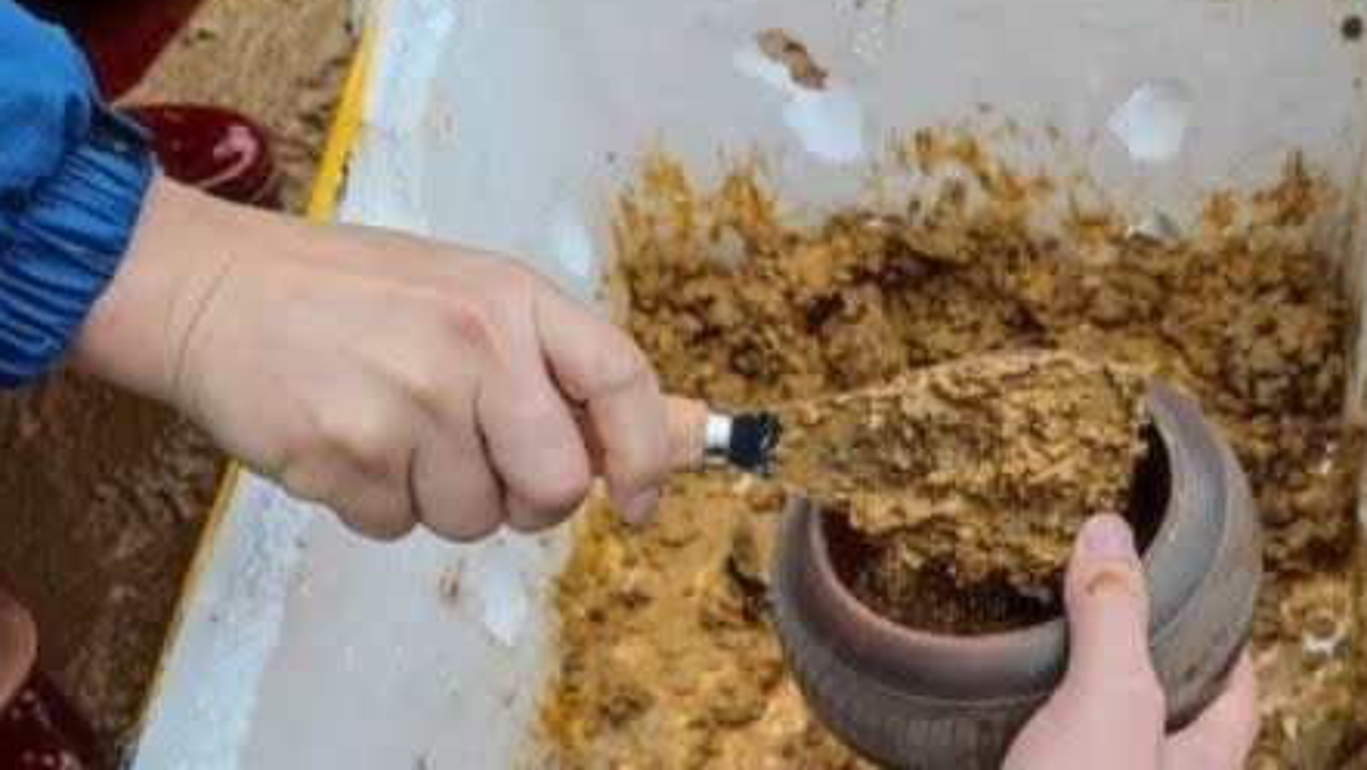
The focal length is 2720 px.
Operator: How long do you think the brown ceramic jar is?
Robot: 6.4 in
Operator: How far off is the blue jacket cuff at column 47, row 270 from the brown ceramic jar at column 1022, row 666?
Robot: 13.0 in
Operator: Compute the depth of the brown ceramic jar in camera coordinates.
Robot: 35.5 in
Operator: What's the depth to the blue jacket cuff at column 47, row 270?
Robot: 31.9 in
